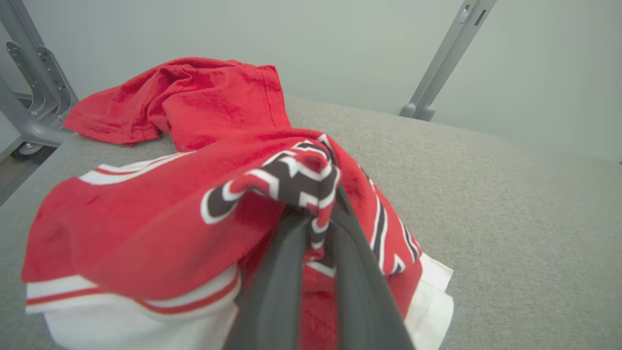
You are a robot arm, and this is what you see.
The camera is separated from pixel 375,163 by 0.284 metres.
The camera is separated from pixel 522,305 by 0.199 metres.
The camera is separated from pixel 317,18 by 0.528 metres.
